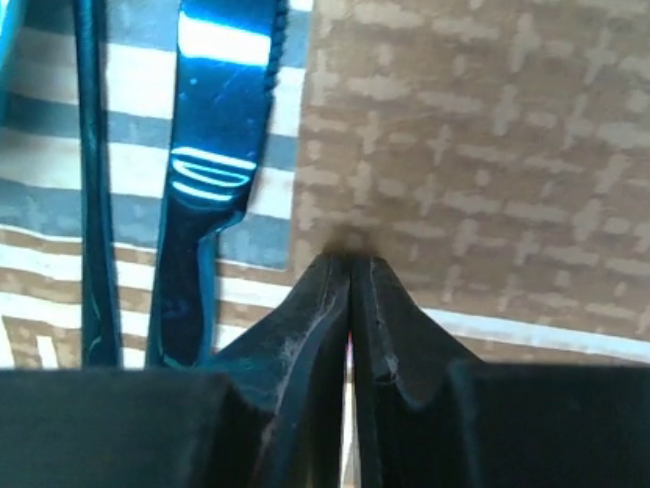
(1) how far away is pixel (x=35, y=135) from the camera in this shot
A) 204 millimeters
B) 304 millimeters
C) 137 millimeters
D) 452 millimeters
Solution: C
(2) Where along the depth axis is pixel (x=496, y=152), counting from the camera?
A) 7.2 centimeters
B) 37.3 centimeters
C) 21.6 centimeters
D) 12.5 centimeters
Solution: D
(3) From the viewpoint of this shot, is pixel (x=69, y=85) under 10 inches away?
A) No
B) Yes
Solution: B
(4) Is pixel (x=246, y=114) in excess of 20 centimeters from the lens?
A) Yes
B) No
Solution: B
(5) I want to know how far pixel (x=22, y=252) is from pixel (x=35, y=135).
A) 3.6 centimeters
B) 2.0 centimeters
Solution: A
